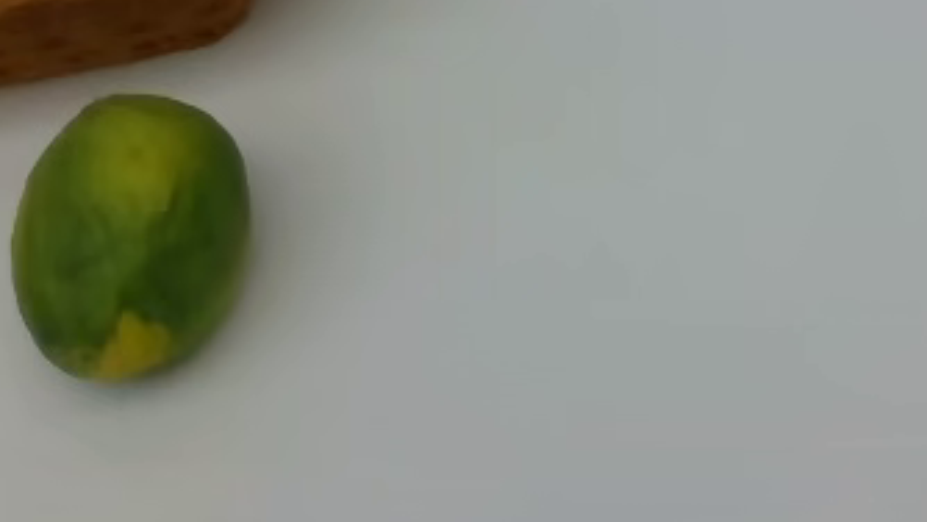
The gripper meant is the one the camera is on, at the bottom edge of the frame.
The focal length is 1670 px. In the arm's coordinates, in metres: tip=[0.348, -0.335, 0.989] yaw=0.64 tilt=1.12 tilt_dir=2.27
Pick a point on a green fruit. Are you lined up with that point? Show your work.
Green fruit: at (134, 234)
Spot straight below the gripper: below the image
Error right in the image ~ -0.098 m
Error up in the image ~ 0.205 m
Image right, in the arm's axes = (cos(yaw), sin(yaw)) = (cos(0.64), sin(0.64)) = (0.802, 0.597)
Image up, in the arm's axes = (-sin(yaw), cos(yaw)) = (-0.597, 0.802)
Move = error right * image right + error up * image up = -0.098 * (0.802, 0.597) + 0.205 * (-0.597, 0.802) = (-0.201, 0.106) m
New position = tip + move = (0.348, -0.335) + (-0.201, 0.106) = (0.147, -0.229) m
Length of the move = sqrt((-0.201)**2 + 0.106**2) = 0.227 m
Lined up (within 0.02 m)? 0.227 >= 0.02, so no
